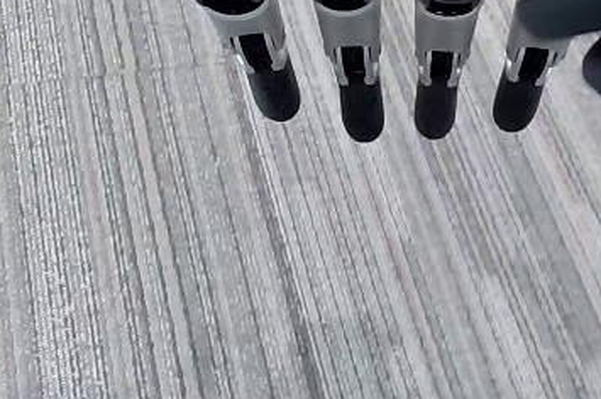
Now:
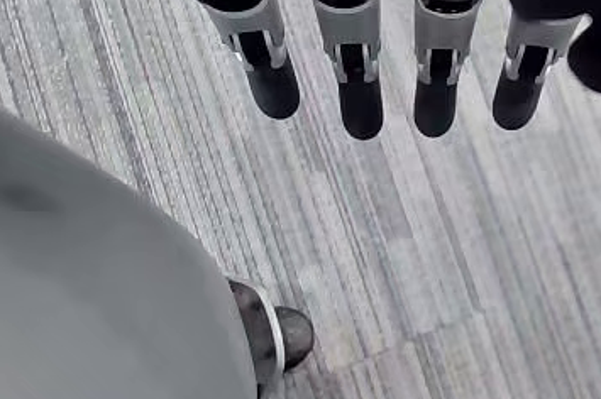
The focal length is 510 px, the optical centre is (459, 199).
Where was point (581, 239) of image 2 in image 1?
out of view
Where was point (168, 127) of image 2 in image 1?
[321, 232]
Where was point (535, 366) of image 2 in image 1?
out of view
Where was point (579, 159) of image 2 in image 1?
out of view
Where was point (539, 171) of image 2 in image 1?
out of view
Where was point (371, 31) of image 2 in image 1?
on the gripper
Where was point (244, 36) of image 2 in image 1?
on the gripper
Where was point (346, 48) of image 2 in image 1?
on the gripper
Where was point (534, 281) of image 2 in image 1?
out of view
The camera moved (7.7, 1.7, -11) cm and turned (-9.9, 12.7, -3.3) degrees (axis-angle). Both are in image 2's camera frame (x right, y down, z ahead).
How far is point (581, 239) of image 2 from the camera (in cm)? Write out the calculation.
In image 1: out of view, so can't triangulate
Depth by eye ≈ 67.4 cm
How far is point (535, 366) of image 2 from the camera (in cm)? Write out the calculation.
In image 1: out of view, so can't triangulate
Depth by eye ≈ 60.6 cm
